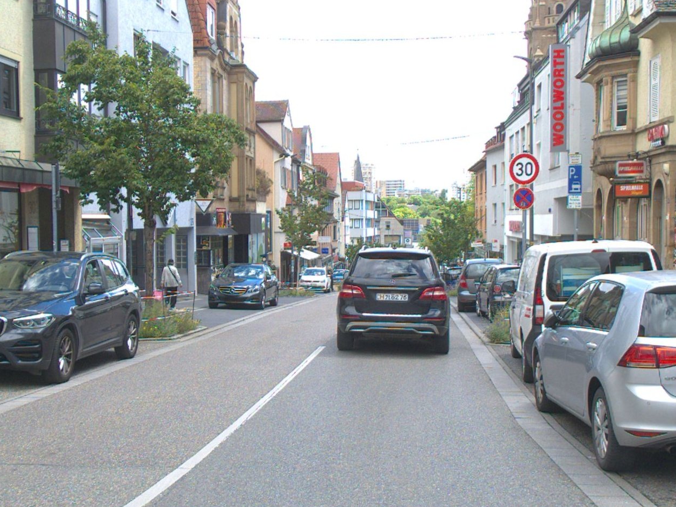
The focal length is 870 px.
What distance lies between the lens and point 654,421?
6.17 metres

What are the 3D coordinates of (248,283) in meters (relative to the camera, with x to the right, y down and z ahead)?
(-2.94, 0.93, 28.22)

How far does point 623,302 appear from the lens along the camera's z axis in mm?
7154

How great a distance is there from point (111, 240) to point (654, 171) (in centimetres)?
1596

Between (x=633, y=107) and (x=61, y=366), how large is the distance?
20.0 meters

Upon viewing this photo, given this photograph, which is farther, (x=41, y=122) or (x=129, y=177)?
(x=41, y=122)

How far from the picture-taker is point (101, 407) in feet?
30.4

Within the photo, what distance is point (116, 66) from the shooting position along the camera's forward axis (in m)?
19.9

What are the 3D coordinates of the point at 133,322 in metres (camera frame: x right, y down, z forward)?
(-3.36, 1.08, 14.11)

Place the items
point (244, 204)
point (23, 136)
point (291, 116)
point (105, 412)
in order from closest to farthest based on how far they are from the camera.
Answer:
point (105, 412) → point (23, 136) → point (244, 204) → point (291, 116)

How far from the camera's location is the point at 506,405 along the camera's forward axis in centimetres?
959

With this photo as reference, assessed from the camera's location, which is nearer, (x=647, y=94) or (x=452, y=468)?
(x=452, y=468)

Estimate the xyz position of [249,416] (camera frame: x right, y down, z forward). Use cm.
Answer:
(-90, 157, 868)

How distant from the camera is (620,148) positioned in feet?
86.0

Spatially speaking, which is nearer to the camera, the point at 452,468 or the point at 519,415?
the point at 452,468

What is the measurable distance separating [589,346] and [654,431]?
4.54 feet

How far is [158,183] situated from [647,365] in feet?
45.1

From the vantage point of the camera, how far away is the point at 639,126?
25832 millimetres

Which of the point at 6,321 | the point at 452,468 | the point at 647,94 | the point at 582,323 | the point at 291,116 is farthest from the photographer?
the point at 291,116

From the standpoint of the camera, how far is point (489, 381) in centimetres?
1158

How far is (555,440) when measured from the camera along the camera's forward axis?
778cm

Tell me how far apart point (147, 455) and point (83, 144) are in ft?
43.7

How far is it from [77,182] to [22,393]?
11919mm
